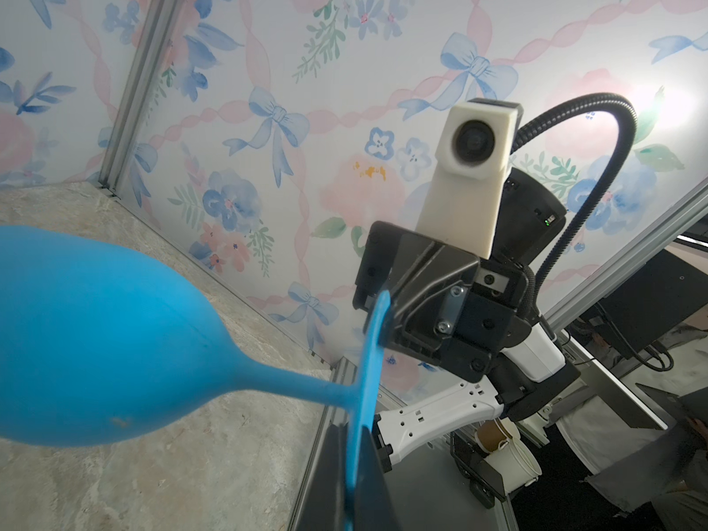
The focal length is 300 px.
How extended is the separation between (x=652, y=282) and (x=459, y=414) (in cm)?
61.4

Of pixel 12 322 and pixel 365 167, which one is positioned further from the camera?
pixel 365 167

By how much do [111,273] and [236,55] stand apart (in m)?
0.671

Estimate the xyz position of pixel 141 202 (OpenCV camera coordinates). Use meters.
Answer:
(-0.550, -0.150, 0.759)

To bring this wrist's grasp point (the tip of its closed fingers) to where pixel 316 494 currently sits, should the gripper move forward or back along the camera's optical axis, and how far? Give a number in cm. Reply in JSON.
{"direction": "back", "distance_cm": 2.8}

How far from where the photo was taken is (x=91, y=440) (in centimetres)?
10.0

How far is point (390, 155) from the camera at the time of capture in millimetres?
626

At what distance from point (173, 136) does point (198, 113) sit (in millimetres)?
87

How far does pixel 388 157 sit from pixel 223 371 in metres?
0.584

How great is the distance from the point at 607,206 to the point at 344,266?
21.72 inches

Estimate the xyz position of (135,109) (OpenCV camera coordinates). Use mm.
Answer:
(-494, -327, 667)

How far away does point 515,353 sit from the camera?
1.384ft

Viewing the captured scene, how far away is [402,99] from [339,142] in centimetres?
14.6

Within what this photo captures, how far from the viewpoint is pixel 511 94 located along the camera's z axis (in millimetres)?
558

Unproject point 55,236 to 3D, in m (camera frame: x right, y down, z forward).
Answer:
(-0.123, -0.011, 0.120)

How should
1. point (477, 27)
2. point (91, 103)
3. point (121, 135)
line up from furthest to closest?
point (121, 135) → point (91, 103) → point (477, 27)

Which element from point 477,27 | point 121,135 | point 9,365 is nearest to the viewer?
point 9,365

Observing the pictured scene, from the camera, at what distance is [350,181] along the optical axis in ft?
2.157

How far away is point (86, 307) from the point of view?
0.327 feet

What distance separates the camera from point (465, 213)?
0.186m

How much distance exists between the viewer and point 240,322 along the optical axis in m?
0.658

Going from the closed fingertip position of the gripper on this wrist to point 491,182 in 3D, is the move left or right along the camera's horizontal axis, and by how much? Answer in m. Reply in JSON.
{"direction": "right", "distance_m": 0.079}

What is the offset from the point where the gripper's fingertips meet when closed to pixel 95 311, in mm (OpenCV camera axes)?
(-86, -38, 7)

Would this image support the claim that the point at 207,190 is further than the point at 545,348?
Yes

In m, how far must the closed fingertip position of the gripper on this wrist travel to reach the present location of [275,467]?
0.482

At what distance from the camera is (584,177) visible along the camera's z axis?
59.2cm

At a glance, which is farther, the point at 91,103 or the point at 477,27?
the point at 91,103
